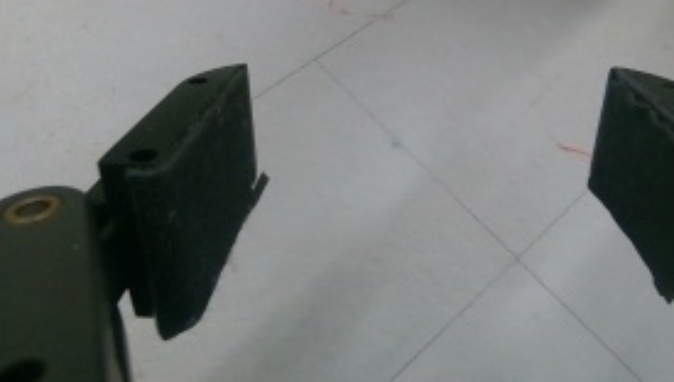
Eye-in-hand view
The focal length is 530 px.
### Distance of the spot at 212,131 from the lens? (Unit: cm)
9.3

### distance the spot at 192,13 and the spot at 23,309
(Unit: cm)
15.1

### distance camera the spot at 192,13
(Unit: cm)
19.2

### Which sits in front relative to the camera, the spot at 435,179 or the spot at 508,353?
spot at 508,353

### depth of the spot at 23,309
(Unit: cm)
6.3

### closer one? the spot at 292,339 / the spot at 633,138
spot at 633,138

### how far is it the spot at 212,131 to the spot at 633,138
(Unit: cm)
7.5

